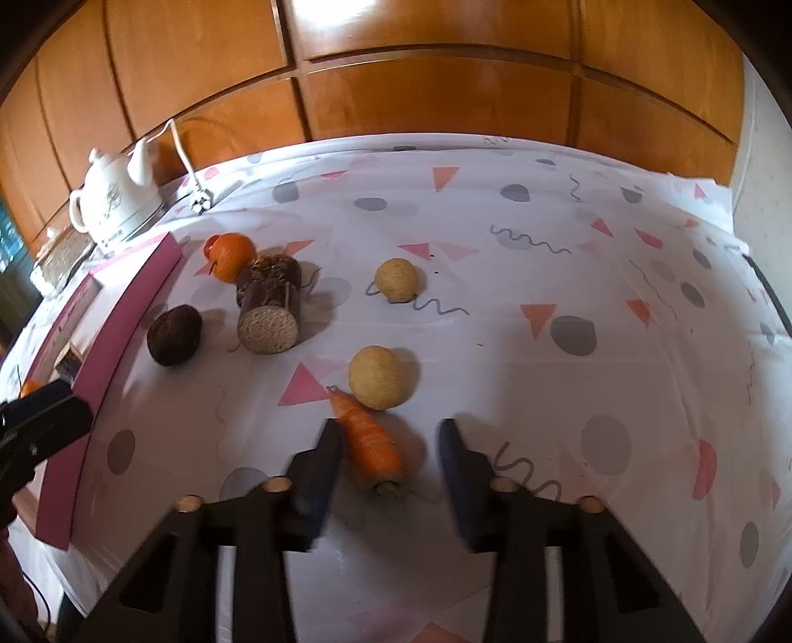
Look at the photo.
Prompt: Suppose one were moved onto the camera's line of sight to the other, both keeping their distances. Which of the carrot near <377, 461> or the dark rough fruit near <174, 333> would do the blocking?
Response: The carrot

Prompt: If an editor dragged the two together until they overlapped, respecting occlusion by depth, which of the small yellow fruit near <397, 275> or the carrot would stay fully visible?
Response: The carrot

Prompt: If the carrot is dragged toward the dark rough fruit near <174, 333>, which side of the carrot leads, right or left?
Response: Left

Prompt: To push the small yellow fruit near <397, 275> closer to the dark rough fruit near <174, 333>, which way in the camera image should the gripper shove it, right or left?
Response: Left

